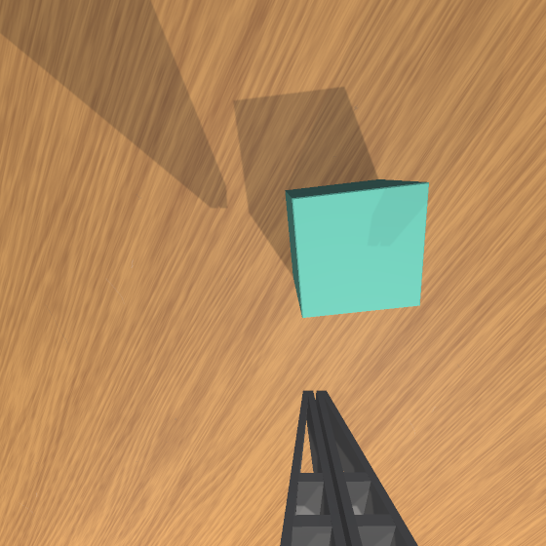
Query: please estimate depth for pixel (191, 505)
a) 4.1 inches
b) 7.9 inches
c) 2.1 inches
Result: b
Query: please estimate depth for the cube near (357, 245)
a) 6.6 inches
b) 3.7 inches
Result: b
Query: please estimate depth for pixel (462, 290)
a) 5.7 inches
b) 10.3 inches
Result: a
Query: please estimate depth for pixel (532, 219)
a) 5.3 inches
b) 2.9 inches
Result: a
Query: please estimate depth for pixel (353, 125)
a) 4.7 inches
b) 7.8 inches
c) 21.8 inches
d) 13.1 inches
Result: a
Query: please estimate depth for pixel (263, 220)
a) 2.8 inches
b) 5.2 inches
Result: b
